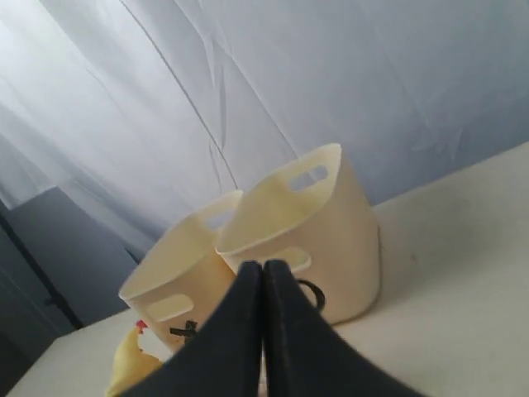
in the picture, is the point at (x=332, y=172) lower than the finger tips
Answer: no
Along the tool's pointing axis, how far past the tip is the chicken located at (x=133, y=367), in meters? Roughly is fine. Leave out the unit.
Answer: 0.28
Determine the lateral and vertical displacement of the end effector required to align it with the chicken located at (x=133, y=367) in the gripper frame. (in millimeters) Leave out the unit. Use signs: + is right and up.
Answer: [-151, -309]
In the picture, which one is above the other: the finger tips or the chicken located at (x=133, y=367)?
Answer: the finger tips
